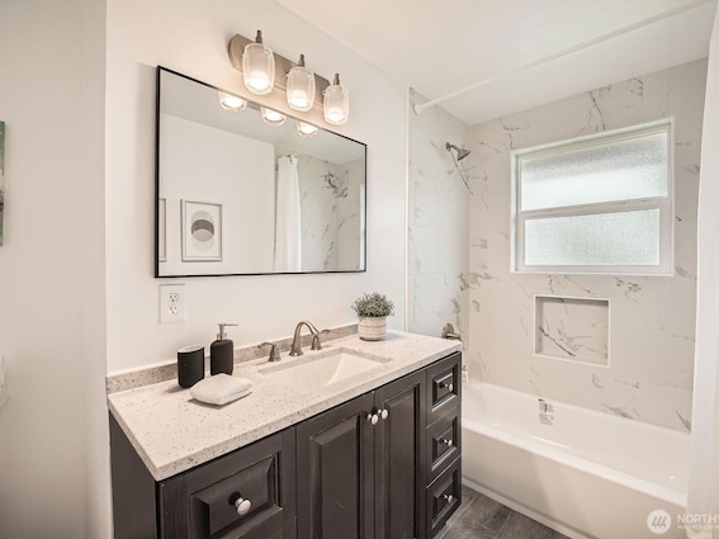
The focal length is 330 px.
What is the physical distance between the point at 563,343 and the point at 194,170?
2567mm

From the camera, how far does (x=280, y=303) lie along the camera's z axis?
4.80 ft

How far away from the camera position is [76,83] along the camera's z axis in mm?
1211

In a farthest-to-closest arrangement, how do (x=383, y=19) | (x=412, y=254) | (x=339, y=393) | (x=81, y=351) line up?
1. (x=412, y=254)
2. (x=383, y=19)
3. (x=81, y=351)
4. (x=339, y=393)

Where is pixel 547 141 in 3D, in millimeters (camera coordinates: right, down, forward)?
(1390, -949, 2413)

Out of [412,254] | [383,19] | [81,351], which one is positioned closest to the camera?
[81,351]

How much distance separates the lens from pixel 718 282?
48.0 inches

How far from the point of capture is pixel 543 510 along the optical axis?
5.49ft

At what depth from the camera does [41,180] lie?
1.14 metres

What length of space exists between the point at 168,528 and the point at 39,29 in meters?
1.62

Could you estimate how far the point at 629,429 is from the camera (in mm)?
2033

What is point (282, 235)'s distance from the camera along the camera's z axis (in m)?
1.47

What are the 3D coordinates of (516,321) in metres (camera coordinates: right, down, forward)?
(1.23, 0.41, 2.55)

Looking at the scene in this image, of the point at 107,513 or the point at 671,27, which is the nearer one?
the point at 107,513

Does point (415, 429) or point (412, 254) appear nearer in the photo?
point (415, 429)

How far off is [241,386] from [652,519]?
1783 mm

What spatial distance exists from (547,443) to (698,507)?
106 cm

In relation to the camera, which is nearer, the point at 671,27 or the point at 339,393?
the point at 339,393

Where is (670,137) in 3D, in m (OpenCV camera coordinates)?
(1.90, -0.81, 2.00)

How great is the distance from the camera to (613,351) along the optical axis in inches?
84.8

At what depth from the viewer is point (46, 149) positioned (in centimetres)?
115

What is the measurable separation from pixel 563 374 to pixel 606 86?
1991 millimetres

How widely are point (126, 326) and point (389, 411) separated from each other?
94 cm
